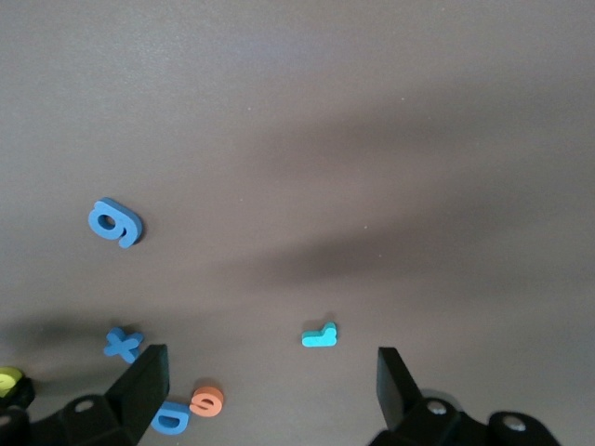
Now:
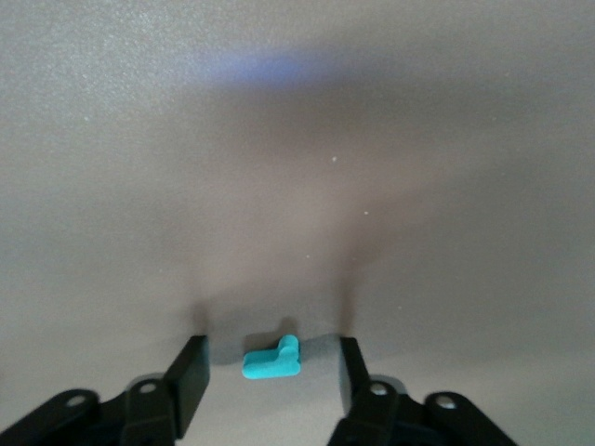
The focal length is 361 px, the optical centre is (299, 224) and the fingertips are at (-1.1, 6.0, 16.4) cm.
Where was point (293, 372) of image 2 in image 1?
[331, 343]
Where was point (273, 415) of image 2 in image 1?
[316, 371]
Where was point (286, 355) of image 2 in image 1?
[328, 333]
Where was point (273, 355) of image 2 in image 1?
[320, 333]
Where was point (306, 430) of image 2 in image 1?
[335, 382]
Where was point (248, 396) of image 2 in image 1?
[303, 357]
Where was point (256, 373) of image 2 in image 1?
[309, 343]
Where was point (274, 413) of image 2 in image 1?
[317, 370]
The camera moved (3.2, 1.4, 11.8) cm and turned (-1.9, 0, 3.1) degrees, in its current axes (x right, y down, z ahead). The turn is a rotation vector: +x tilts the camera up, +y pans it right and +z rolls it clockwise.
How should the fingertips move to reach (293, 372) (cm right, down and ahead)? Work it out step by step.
In image 1: (331, 343)
Lens distortion: small
Corrected for the turn = (331, 343) rotated by (1.9, 0, -3.1) degrees = (337, 328)
Parallax in x = 337 - 293 = 44 px
Pixels from centre = 337 - 299 = 38 px
Depth = (focal length × move right - pixels from centre × move ahead) / parallax = (361 × 3.2 - 38 × 11.8) / 44 = (1155.2 - 448.4) / 44 = 706.8 / 44 = 16.1 cm
Right of the camera = (x - centre x) × depth / focal length = (293 - 299) × 16.1 / 361 = -0.3 cm
Down from the camera = (y - centre y) × depth / focal length = (372 - 224) × 16.1 / 361 = 6.6 cm
From the fingertips = (right, down, depth) - fingertips = (-0.3, 6.6, 16.1) - (-1.1, 6.0, 16.4) = (0.8, 0.6, -0.3) cm
If I closed now, would that point be between the fingertips? yes
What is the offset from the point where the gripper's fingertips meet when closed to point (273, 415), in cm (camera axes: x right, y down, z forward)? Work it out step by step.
In image 1: (316, 371)
Lens distortion: small
Corrected for the turn = (316, 371) rotated by (1.9, 0, -3.1) degrees = (323, 356)
Parallax in y = 356 - 415 = -59 px
Pixels from centre = 356 - 224 = 132 px
Depth = (focal length × move down - pixels from centre × move ahead) / parallax = (361 × 1.4 - 132 × 11.8) / (-59) = (505.4 - 1557.6) / (-59) = -1052.2 / (-59) = 17.8 cm
Right of the camera = (x - centre x) × depth / focal length = (273 - 299) × 17.8 / 361 = -1.3 cm
Down from the camera = (y - centre y) × depth / focal length = (415 - 224) × 17.8 / 361 = 9.4 cm
From the fingertips = (right, down, depth) - fingertips = (-1.3, 9.4, 17.8) - (-1.1, 6.0, 16.4) = (-0.2, 3.4, 1.4) cm
If I closed now, would that point be between the fingertips? no
